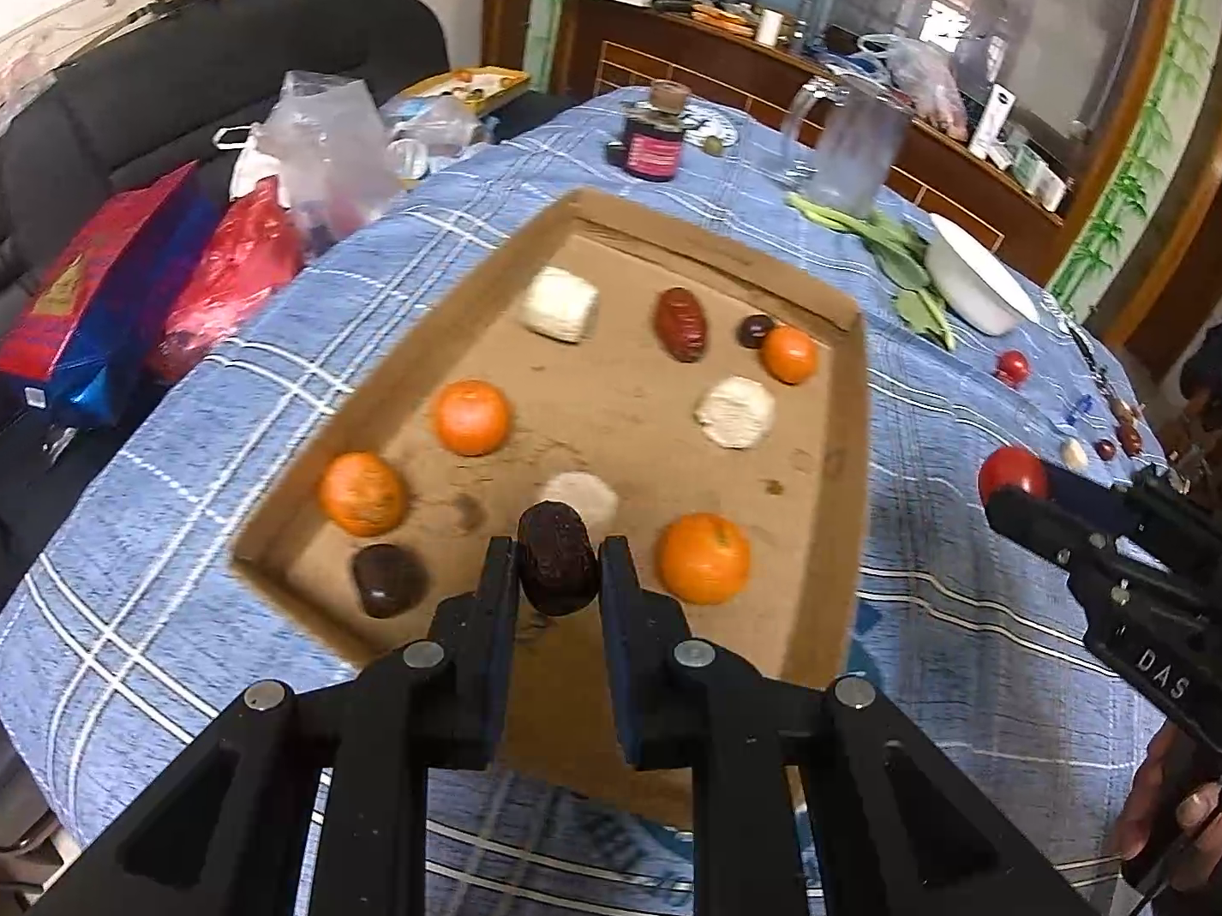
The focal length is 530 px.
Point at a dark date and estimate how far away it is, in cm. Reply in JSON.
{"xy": [678, 318], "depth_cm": 27.3}
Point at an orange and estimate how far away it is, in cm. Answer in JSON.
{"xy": [701, 554], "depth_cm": 18.0}
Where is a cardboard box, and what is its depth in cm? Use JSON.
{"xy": [606, 407], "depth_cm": 25.2}
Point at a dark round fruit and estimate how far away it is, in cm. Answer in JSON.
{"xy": [387, 573], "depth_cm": 16.9}
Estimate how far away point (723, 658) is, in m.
0.076
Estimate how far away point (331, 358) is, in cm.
24.0
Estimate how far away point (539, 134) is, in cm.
43.6
